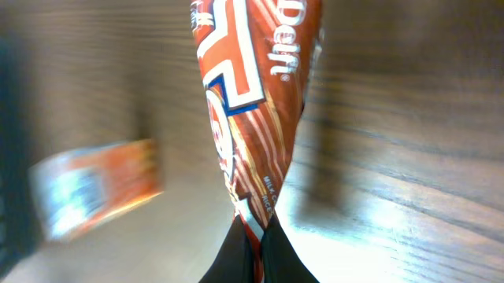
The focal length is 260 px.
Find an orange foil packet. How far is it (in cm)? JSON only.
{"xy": [93, 181], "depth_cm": 18.3}
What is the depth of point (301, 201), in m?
0.172
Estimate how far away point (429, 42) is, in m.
0.127
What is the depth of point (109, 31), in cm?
24.3
